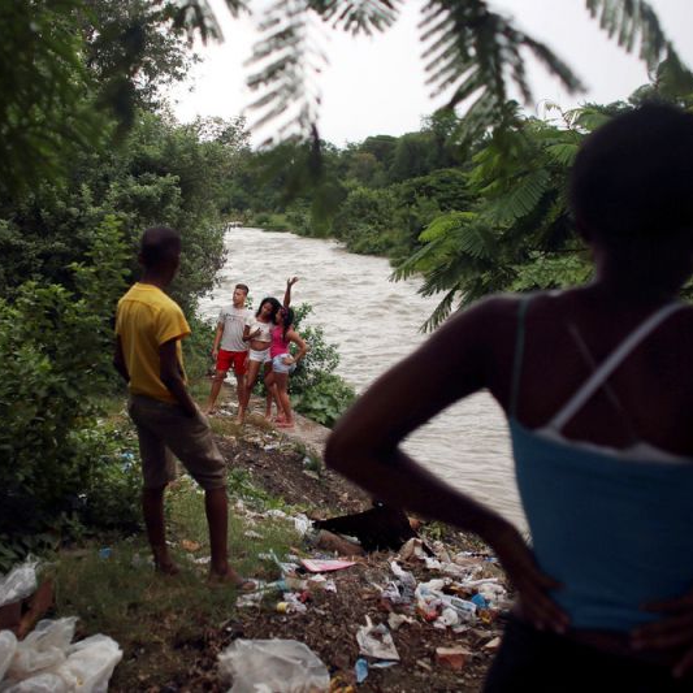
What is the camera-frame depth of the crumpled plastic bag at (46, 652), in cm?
307.0
